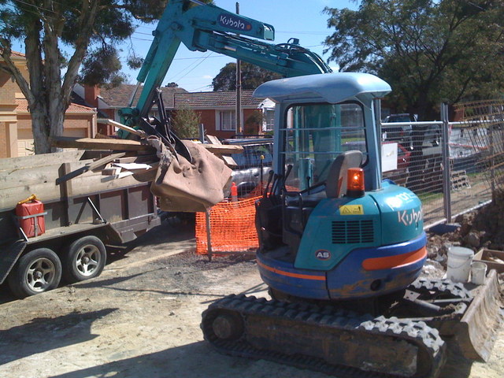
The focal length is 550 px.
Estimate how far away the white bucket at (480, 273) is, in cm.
633.2
